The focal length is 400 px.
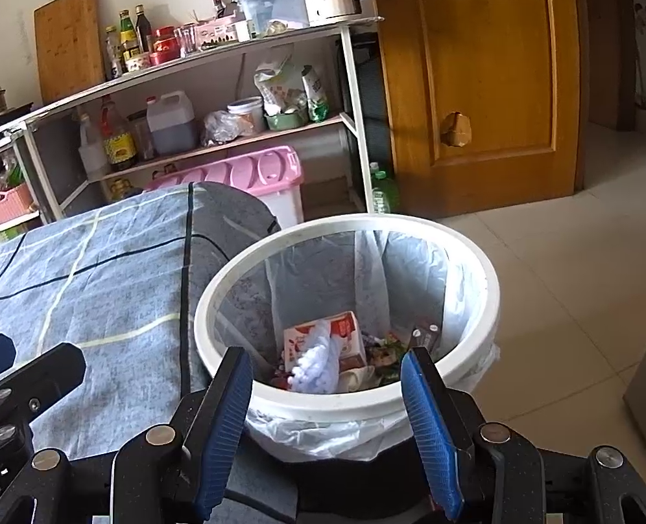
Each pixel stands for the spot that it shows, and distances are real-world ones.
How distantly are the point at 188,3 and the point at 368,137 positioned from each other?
85.0 centimetres

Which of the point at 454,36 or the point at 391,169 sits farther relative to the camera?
the point at 391,169

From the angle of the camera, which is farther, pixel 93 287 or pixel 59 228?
pixel 59 228

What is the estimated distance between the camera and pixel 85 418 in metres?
0.228

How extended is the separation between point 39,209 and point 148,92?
1.905ft

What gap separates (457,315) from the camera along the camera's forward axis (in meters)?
0.341

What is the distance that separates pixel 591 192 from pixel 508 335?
3.229ft

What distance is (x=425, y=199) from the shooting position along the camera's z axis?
135.9cm

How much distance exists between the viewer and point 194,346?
0.289 m

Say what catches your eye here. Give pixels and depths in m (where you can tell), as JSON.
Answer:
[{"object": "crumpled white wrapper", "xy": [317, 362], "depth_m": 0.255}, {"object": "red-and-white carton", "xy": [343, 333]}, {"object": "blue-grey checked cloth", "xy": [100, 291], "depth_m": 0.369}, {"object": "white round trash bin", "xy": [482, 278], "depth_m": 0.289}]

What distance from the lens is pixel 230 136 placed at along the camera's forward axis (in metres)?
1.279

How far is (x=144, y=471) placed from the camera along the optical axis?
0.063m

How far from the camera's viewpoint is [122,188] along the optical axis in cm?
139.7

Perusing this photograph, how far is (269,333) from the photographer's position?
40.0cm

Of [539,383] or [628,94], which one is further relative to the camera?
[628,94]

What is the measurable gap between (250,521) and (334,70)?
144.5cm

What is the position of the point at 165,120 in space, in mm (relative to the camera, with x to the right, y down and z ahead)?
(-550, -491, 1253)

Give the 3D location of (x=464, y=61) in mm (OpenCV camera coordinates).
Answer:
(456, -649, 1116)
